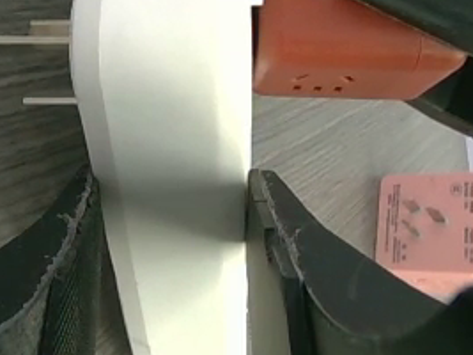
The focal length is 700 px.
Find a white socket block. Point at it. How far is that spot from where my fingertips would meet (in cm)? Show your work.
Where the fingertips would meet: at (180, 183), depth ≈ 14.9 cm
White socket block: at (162, 48), depth ≈ 11.8 cm
Ahead = object depth - fingertip depth = 11.8 - 14.9 = -3.1 cm
Right of the fingertips ≈ -0.3 cm
Down from the fingertips ≈ -2.6 cm
Total distance = √(ahead² + right² + down²) = √((-3.1)² + (-0.3)² + (-2.6)²) = 4.1 cm
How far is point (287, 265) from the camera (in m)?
0.091
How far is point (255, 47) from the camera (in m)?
0.189
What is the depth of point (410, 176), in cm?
42.0
